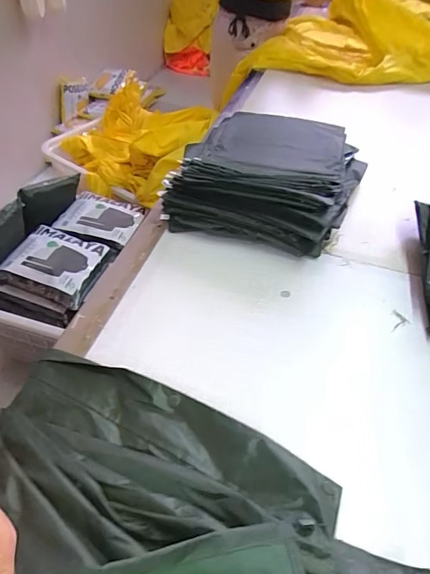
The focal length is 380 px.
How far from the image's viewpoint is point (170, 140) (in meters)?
1.35

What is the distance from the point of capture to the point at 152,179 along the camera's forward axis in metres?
1.20

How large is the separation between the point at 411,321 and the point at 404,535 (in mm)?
290

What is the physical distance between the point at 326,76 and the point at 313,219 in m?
0.83

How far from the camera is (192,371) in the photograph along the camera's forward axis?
500 mm

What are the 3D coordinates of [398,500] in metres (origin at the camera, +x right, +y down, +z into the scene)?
(0.199, 0.232, 0.413)

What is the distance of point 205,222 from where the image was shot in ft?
2.19

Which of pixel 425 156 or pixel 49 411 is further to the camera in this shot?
pixel 425 156

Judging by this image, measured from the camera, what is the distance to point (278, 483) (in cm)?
39.6

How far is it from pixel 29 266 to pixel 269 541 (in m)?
0.99

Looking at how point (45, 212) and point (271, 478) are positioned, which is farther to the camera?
point (45, 212)

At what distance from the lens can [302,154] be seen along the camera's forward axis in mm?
826

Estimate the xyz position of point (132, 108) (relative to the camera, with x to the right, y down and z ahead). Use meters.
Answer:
(-0.376, -0.819, 1.740)

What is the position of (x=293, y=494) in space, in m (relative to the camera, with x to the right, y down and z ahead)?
(0.081, 0.214, 0.391)

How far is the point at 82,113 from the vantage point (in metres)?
2.04

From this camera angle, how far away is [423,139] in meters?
1.36

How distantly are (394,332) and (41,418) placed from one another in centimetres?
48.4

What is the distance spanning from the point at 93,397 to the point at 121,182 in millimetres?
1097

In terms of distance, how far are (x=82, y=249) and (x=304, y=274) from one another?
756 mm

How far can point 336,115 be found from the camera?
49.00 inches

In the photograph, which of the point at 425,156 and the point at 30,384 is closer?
the point at 30,384

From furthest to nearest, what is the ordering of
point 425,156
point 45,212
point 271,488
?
1. point 425,156
2. point 45,212
3. point 271,488

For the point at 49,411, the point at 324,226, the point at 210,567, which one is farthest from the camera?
the point at 324,226
